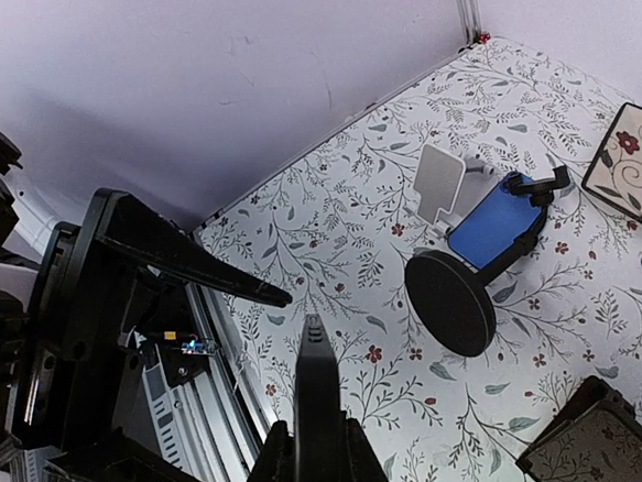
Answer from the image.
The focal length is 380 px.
How far is the spot at 234,222 from where the picture was taken?
=> around 59.8 centimeters
Camera distance of the spot at 224,8?
=> around 47.2 centimeters
What's farther from the viewpoint: the spot at 598,110 or the spot at 412,14?
=> the spot at 412,14
How far off is the spot at 234,222 from the spot at 598,110?
=> around 61.5 centimeters
Which one is farther, camera-wise: the spot at 579,171 or the spot at 340,33?
=> the spot at 340,33
How far off is the spot at 554,85 from whoever took this picture?
=> around 50.8 centimeters
